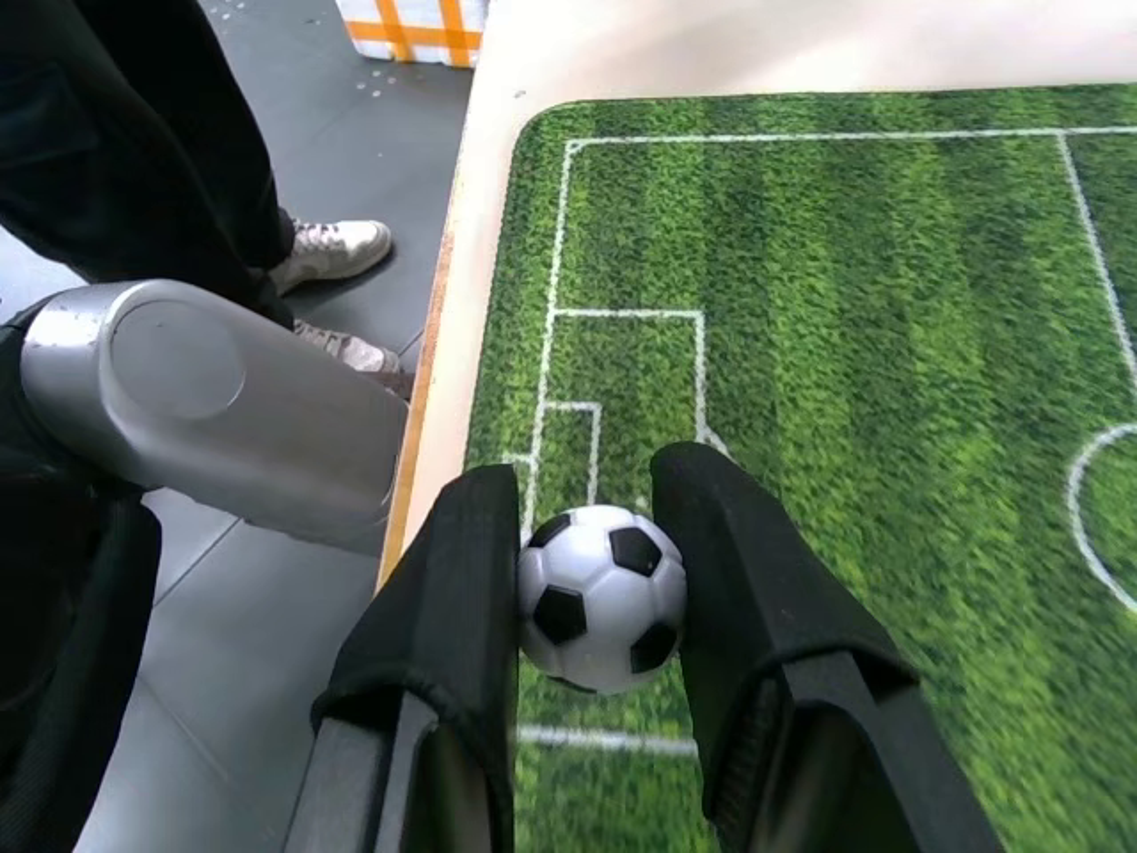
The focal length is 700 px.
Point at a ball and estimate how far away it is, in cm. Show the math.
Pixel: (601, 578)
Edge pixels: (601, 505), (601, 692)
Size in the image = 692 - 505 = 187 px
Real size: about 2.1 cm
Distance from the camera = focal length * real size / size in the image = 700 * 2.1 / 187 = 7.9 cm
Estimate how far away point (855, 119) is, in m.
0.192
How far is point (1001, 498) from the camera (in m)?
0.140
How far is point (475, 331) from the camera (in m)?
0.180
